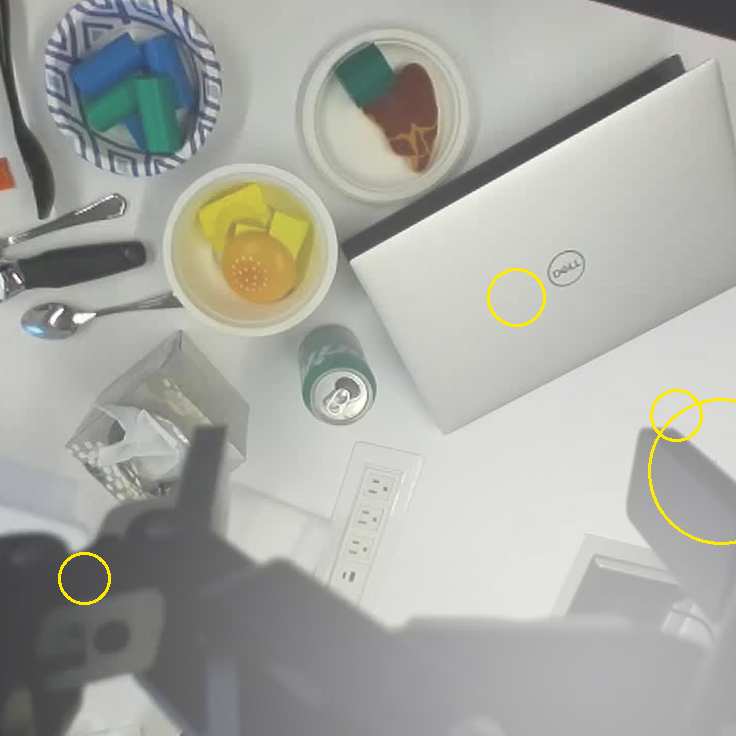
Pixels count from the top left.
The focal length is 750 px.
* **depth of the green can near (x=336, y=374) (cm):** 63.2
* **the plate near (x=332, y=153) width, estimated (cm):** 15.4
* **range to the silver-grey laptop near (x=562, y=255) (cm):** 68.2
